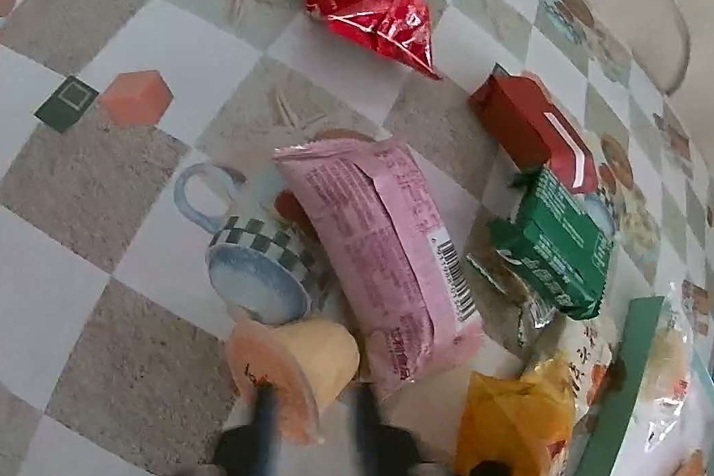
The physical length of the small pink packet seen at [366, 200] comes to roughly 97 mm.
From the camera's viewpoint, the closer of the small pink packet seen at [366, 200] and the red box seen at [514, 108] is the small pink packet.
